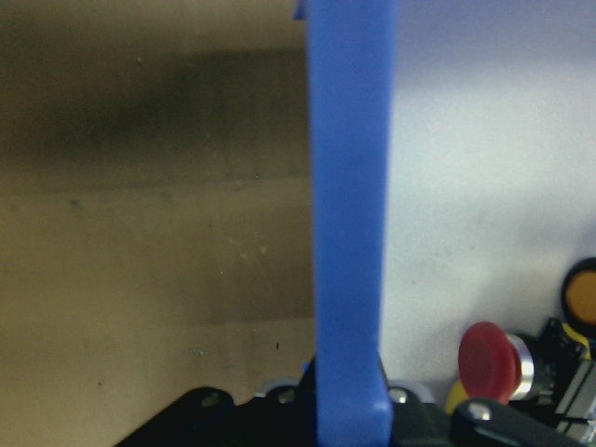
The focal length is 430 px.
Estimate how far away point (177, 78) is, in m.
0.259
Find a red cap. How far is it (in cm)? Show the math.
Position in the image: (489, 360)
Opposite edges: (459, 355), (520, 367)
Apparent span = √((520 - 459)² + (367 - 355)²) = 62 px
True span ≈ 4.3 cm
Depth = focal length · true span / apparent span = 430 · 4.3 / 62 = 29.8 cm
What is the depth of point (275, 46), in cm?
25.6
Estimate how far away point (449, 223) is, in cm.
29.3
